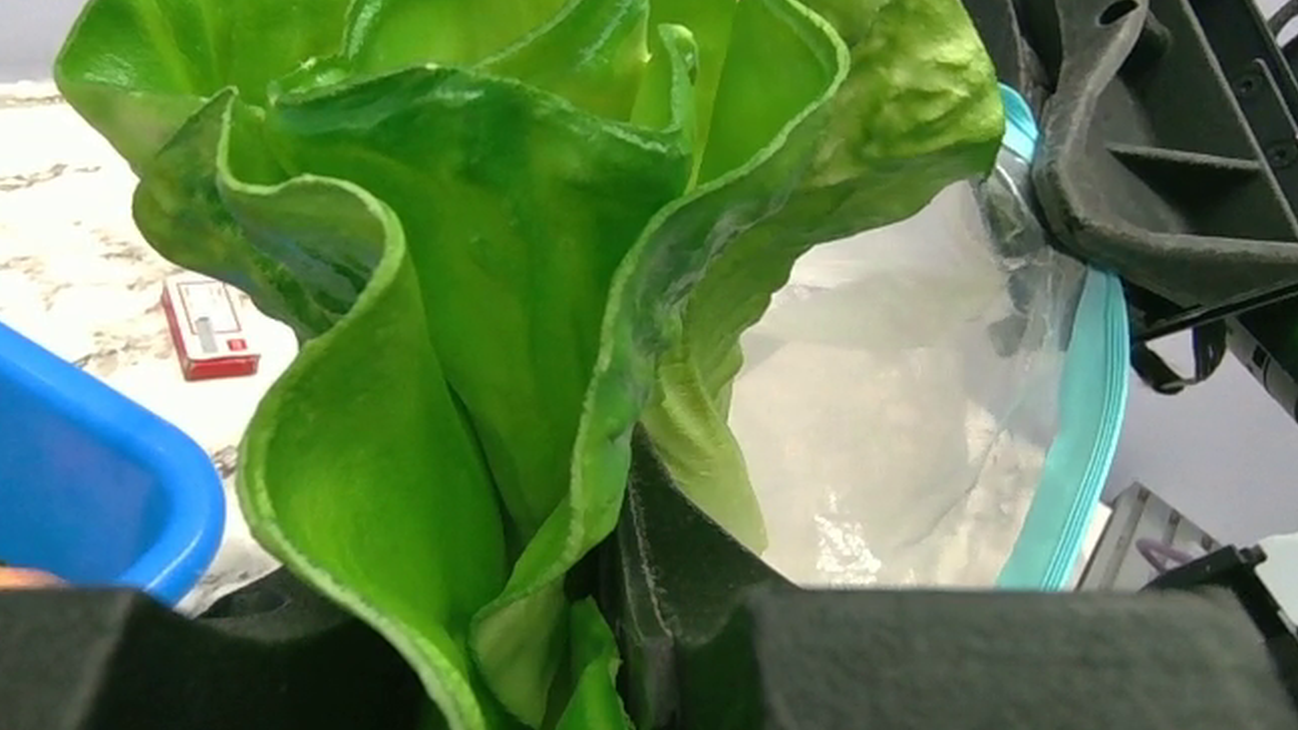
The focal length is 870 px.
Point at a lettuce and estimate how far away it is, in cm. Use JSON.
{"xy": [506, 143], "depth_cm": 8.0}
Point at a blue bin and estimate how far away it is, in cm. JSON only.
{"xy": [39, 478], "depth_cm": 30.5}
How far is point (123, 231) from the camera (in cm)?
53.1
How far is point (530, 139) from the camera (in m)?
0.08
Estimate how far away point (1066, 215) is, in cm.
14.0
